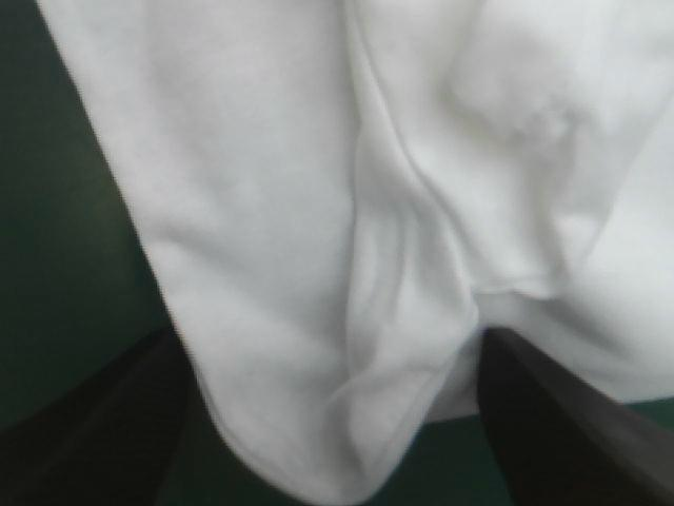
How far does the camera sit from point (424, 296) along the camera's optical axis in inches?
4.17

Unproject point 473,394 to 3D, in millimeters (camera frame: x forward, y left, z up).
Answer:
(120, -32, -38)

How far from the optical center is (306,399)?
115 millimetres

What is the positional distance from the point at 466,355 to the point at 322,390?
0.032 m

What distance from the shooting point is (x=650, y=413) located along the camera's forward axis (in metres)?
0.125

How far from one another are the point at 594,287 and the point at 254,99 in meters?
0.077

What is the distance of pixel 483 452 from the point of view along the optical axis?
0.420 ft

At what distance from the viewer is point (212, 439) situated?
12.5 centimetres

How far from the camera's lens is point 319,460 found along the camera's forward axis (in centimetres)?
11.5

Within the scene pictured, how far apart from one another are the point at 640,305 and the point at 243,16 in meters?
0.096

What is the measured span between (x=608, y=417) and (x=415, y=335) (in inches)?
1.44

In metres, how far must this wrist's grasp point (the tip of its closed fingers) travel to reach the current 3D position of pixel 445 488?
0.044

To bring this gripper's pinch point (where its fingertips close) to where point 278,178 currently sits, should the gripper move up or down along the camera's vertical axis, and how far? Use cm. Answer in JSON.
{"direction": "up", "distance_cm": 4.1}

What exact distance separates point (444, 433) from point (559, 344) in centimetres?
3.5

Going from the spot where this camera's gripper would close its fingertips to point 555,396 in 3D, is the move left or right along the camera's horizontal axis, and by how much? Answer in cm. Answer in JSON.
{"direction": "right", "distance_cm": 3.5}

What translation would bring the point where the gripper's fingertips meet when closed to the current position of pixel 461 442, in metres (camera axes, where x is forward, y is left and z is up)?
(0.007, -0.030, -0.021)

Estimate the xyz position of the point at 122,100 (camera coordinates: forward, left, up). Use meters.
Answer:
(0.099, 0.040, 0.024)

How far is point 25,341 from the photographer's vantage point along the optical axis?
0.397 feet

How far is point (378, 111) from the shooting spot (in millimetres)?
97

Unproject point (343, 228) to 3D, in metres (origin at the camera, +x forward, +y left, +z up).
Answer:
(0.108, -0.002, 0.000)

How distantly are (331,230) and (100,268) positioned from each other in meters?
0.051

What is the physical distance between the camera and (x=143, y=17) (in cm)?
9.6
